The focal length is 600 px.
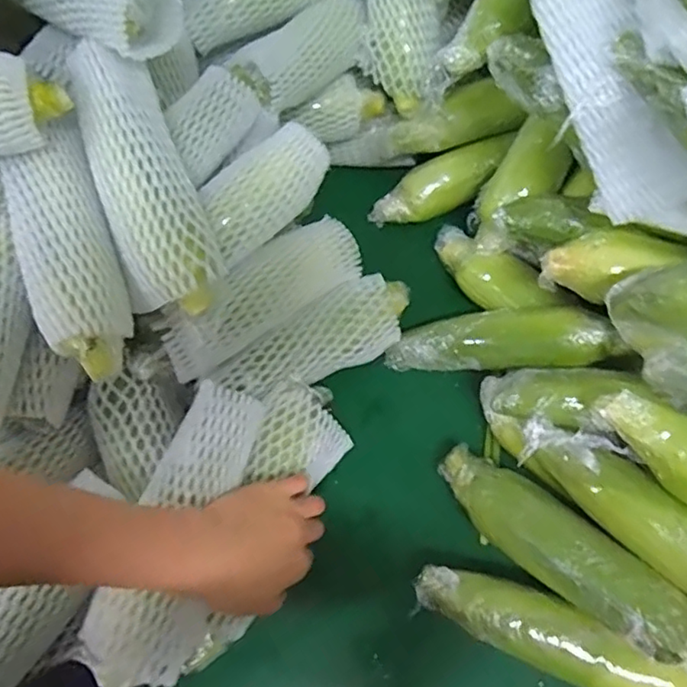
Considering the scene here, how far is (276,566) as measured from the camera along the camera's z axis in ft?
1.387

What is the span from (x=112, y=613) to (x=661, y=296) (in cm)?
42.4

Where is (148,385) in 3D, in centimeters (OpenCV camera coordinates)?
(-16.4, 3.5, 50.7)

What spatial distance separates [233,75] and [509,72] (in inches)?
9.37

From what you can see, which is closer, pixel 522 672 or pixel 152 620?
pixel 152 620

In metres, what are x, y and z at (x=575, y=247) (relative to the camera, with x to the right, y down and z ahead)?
(0.187, -0.078, 0.488)

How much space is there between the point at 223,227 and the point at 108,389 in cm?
16.6

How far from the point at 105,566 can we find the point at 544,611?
0.315 metres

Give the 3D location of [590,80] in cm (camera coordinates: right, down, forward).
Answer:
(16.9, -18.0, 41.2)

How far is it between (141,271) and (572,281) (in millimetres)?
338

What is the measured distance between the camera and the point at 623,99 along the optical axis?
41.3 cm

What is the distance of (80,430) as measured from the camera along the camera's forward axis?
1.693 feet

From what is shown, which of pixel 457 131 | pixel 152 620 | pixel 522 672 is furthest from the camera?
pixel 457 131

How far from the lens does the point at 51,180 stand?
0.451m

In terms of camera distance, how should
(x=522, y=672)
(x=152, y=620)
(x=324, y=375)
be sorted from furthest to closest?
(x=324, y=375) > (x=522, y=672) > (x=152, y=620)

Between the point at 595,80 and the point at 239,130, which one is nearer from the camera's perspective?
the point at 595,80

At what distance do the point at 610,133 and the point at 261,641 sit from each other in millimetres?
470

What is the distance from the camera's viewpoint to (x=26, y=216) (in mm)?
442

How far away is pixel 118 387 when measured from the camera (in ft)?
1.655

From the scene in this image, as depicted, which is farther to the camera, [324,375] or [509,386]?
[324,375]

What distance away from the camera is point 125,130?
450 mm

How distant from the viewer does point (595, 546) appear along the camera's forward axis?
0.447m

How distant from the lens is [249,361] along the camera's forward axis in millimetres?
545
